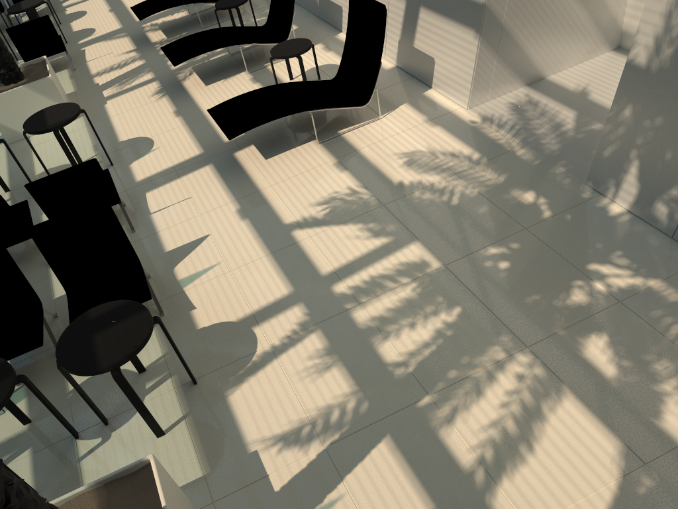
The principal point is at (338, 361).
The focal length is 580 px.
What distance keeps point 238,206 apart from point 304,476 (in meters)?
3.46

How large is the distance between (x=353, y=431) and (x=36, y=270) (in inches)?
162

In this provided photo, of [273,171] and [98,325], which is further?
[273,171]

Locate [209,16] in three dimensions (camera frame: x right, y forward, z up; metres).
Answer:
(-2.37, 10.57, 6.33)

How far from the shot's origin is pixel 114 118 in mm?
8272

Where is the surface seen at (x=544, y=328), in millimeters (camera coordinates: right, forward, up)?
(1526, 4285, 249)

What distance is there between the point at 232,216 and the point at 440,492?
382 centimetres

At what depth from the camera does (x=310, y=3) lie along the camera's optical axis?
9625 mm

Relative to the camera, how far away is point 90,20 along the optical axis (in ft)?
38.7

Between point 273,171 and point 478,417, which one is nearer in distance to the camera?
point 478,417

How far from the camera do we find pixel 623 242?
4727 millimetres

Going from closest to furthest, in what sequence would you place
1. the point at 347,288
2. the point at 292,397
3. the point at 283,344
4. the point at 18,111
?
the point at 292,397 → the point at 283,344 → the point at 347,288 → the point at 18,111

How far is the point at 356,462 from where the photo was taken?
3821 millimetres

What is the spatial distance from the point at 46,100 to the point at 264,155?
3796 millimetres

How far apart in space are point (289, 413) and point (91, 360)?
4.52ft

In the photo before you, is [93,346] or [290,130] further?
[290,130]

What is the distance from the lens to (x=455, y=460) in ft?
12.1

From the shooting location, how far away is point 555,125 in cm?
607

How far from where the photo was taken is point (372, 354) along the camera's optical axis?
174 inches

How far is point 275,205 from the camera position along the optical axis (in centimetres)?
604

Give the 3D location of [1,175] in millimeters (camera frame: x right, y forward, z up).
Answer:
(-4514, 7725, 2496)

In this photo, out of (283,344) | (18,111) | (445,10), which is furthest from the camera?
(18,111)

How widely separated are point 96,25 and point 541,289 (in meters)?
11.2
